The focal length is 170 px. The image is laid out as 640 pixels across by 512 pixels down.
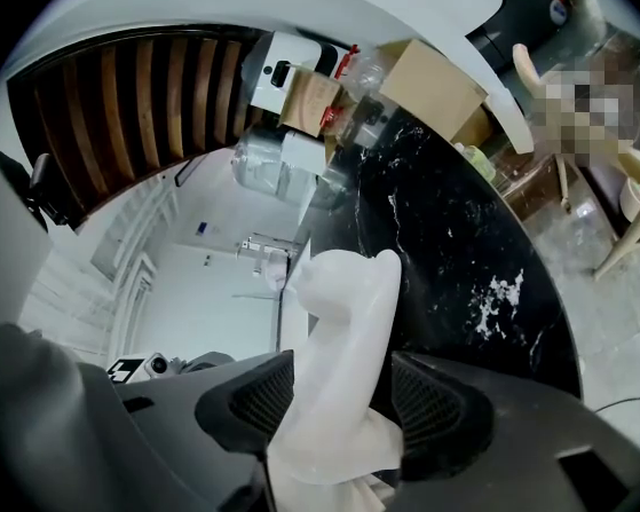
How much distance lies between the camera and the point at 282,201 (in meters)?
1.676

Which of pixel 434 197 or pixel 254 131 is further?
pixel 254 131

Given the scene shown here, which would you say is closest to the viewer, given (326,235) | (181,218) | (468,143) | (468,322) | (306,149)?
(468,322)

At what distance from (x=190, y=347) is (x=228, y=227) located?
1.864 metres

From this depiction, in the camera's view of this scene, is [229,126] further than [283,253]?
Yes

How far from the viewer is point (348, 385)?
0.080 meters

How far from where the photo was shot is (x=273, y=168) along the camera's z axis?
138.5 cm

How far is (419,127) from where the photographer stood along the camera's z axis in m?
0.107

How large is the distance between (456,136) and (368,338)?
2.137 feet

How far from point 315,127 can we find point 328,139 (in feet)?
0.332

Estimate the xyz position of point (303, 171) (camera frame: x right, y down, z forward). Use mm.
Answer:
(-142, -709, 1386)

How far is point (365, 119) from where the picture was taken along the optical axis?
0.222m

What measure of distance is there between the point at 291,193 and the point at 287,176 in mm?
172

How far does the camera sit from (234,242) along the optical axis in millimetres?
2706

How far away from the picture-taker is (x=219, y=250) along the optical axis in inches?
102.07

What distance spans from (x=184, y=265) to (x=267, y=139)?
6.738ft

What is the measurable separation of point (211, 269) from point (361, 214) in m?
2.682

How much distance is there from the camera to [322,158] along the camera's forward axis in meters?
0.961

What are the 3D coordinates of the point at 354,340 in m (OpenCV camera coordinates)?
(0.019, 0.049, 0.092)

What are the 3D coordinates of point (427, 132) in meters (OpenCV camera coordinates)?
(0.076, -0.093, 0.098)

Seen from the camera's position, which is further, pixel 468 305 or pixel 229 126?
pixel 229 126

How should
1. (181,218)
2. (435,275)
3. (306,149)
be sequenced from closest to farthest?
(435,275), (306,149), (181,218)

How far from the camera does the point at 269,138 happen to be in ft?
4.235
